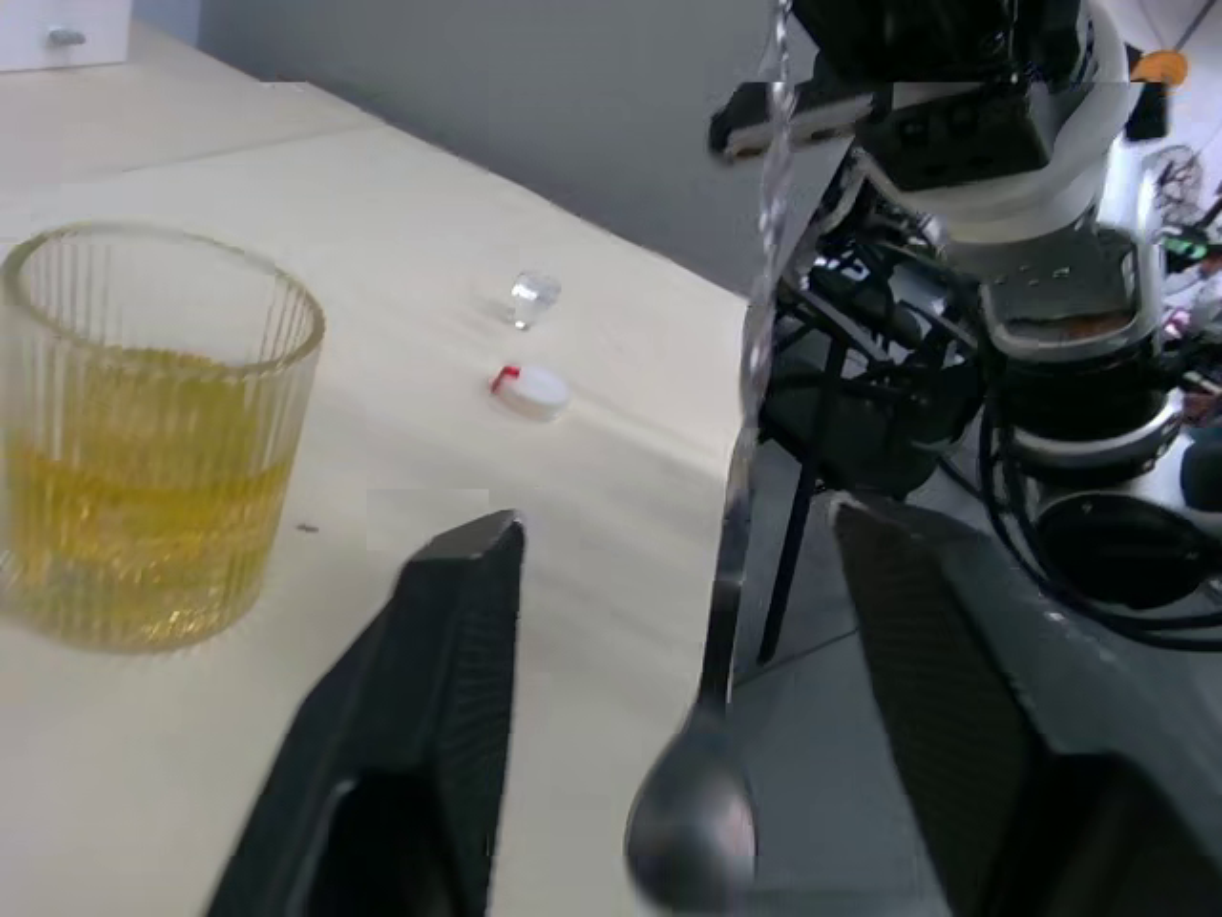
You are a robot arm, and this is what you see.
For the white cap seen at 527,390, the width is 3.8cm.
